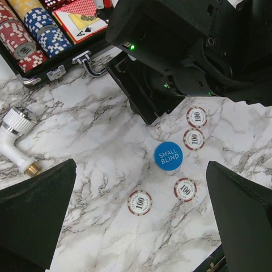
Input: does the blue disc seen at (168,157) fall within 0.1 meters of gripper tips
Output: Nope
